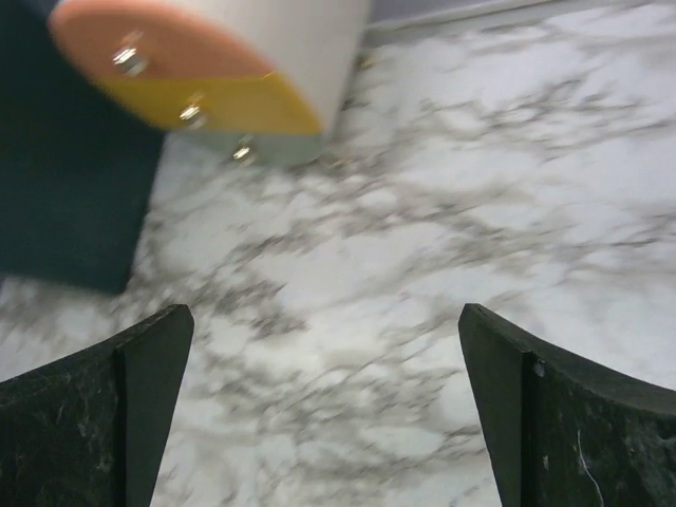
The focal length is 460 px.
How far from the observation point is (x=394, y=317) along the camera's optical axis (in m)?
0.424

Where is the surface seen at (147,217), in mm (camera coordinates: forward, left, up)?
(607, 252, 48)

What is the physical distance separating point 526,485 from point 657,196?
0.352 m

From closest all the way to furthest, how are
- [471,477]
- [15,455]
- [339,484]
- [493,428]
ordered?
1. [15,455]
2. [493,428]
3. [471,477]
4. [339,484]

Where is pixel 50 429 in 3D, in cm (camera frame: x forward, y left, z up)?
(7.7, 4.9, -3.0)

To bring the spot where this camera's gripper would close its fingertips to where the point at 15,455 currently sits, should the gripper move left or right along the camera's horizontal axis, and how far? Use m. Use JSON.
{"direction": "left", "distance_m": 0.044}

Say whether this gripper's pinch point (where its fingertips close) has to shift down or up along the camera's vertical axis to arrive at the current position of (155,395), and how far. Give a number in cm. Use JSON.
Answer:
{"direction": "down", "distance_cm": 1.8}

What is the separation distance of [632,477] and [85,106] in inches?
23.13

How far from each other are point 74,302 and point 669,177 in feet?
2.257

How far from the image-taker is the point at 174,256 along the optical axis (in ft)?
1.858

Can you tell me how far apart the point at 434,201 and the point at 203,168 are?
1.018ft

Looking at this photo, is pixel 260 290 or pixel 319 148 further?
pixel 260 290

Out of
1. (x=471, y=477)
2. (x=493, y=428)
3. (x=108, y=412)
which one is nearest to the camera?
(x=108, y=412)

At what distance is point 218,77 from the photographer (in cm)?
35.4

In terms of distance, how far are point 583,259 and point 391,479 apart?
0.243m

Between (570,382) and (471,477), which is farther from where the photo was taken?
(471,477)

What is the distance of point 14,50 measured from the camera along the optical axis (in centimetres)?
44.0

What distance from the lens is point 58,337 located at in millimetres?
615

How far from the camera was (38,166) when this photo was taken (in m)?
0.467

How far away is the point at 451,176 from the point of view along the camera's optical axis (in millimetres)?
440

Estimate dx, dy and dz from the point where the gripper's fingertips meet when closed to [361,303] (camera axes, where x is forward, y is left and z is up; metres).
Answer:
(0.293, -0.028, -0.029)

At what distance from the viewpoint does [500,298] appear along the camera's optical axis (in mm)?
389

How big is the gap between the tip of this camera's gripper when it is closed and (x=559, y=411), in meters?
0.081

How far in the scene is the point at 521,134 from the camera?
42.3cm

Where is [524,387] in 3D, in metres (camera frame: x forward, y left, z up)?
(0.097, -0.040, -0.029)

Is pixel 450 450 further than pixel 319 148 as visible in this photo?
No

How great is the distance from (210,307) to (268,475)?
0.190m
